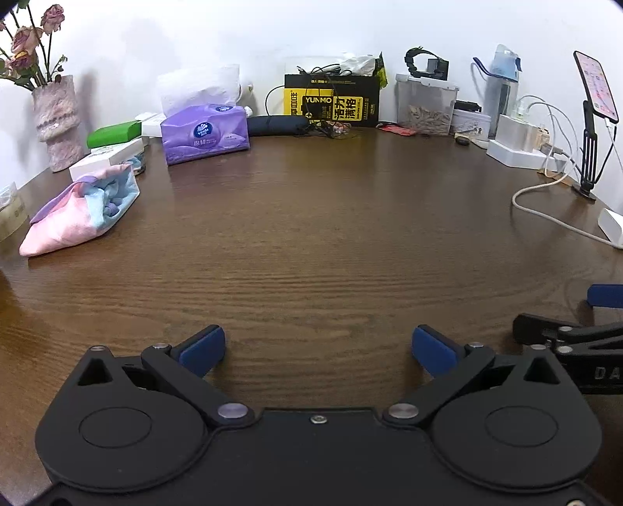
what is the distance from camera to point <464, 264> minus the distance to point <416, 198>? -0.084m
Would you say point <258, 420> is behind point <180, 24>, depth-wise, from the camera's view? no
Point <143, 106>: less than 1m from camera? yes
